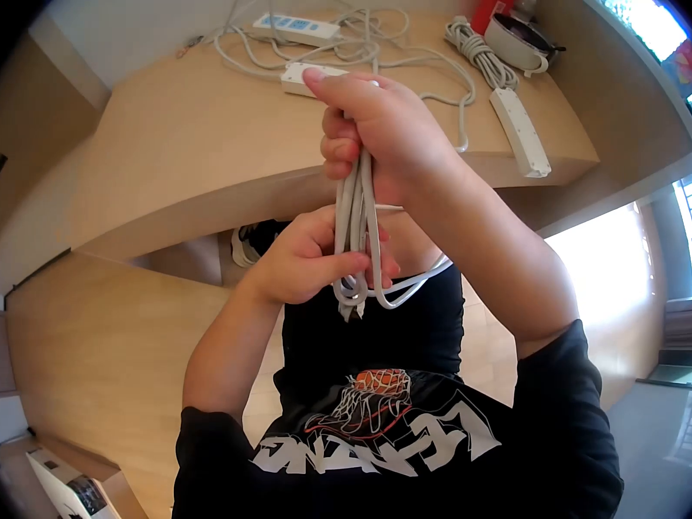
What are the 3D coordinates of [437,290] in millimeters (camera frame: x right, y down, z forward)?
(150, 51, 419)

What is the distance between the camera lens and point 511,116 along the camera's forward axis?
1.104 feet

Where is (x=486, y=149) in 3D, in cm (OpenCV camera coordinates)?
(22.1, -17.9, 35.8)

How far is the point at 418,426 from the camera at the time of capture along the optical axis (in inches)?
8.73

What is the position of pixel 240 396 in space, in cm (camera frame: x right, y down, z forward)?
(-13.3, 16.8, 28.2)

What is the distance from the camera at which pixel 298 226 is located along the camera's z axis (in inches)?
8.94

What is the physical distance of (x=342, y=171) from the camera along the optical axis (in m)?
0.178

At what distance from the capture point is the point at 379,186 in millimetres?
189

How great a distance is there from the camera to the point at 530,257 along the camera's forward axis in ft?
0.575

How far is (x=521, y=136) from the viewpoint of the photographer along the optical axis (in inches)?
12.98

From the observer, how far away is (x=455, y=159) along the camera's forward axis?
0.156 meters

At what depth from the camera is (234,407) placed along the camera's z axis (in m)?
0.273

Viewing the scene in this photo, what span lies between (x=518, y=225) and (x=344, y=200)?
0.143 metres
